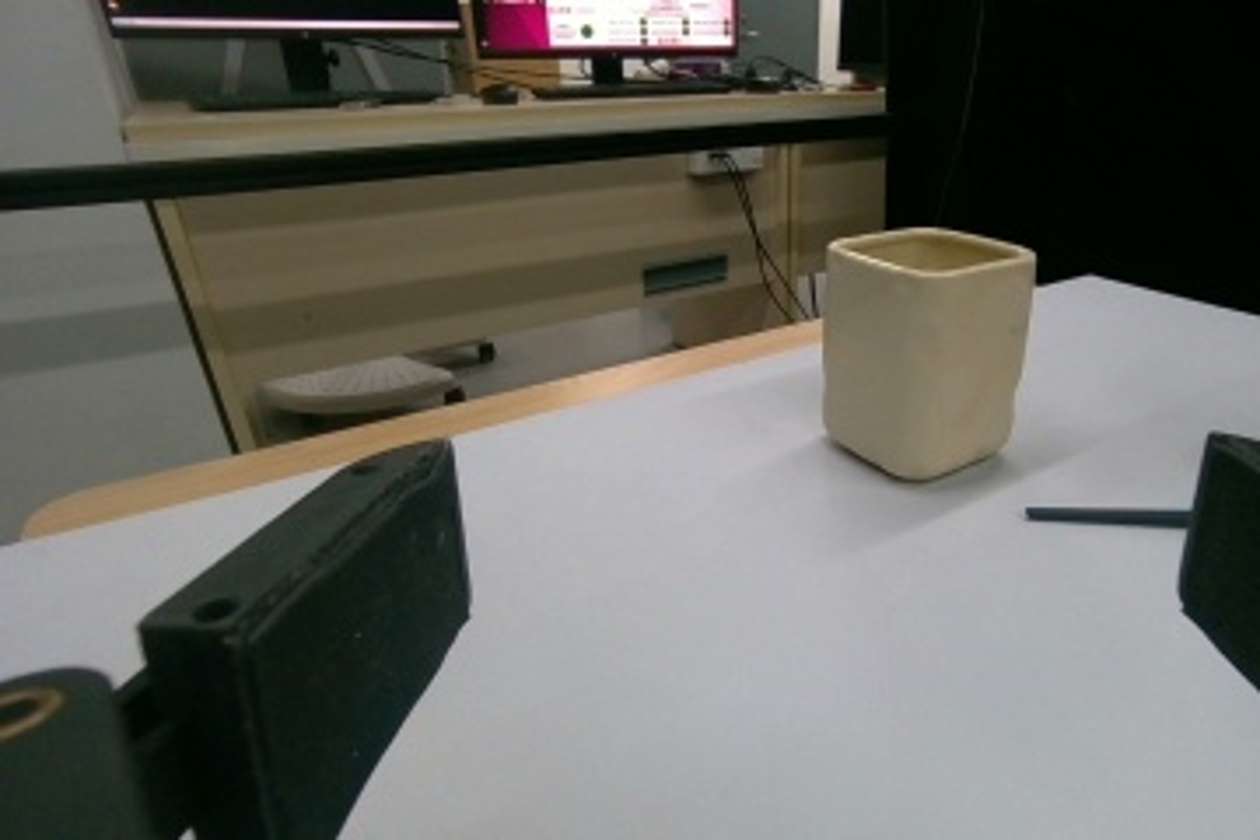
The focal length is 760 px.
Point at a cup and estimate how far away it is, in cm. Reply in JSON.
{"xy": [929, 288], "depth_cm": 32.7}
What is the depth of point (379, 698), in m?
0.072
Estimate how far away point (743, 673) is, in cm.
26.2
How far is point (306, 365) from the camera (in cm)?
135.9
